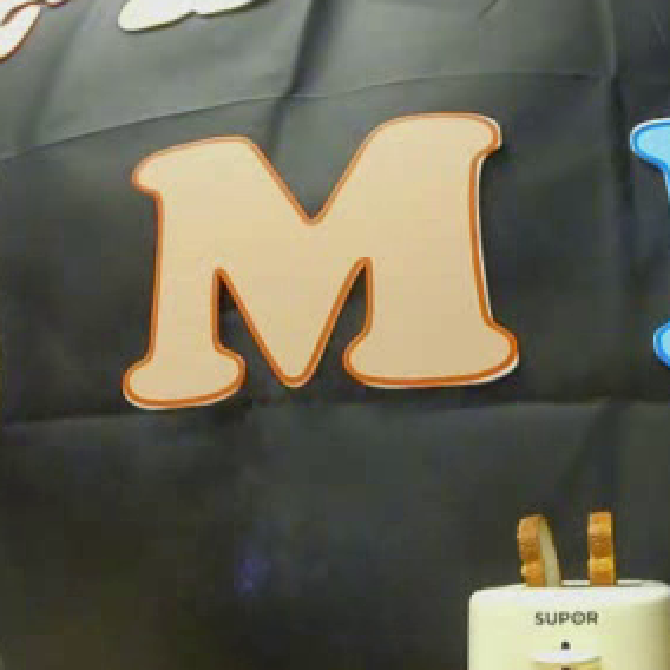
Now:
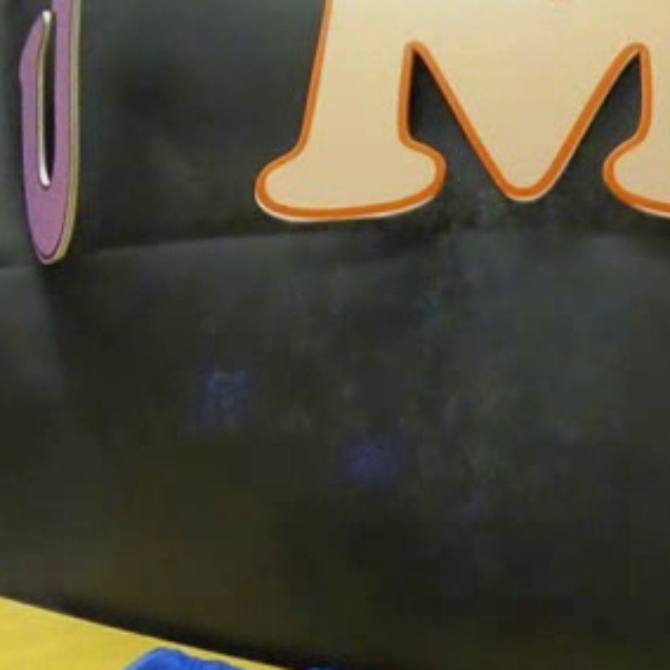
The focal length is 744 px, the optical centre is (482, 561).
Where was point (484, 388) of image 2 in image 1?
[281, 512]
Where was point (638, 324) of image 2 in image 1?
[371, 461]
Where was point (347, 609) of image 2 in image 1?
[211, 669]
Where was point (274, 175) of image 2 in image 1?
[134, 376]
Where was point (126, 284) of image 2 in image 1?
[34, 448]
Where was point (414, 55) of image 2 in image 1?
[218, 278]
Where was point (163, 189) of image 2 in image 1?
[55, 375]
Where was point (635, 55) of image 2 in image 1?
[363, 266]
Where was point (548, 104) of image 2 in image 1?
[306, 313]
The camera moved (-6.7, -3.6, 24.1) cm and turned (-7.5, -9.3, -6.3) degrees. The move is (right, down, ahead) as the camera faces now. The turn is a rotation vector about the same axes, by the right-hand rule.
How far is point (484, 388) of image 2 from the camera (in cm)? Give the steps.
In image 1: (281, 512)
Lens distortion: too large to triangulate
Estimated depth ≈ 44.4 cm
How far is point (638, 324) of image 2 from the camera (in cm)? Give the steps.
In image 1: (371, 461)
Lens distortion: too large to triangulate
Estimated depth ≈ 40.6 cm
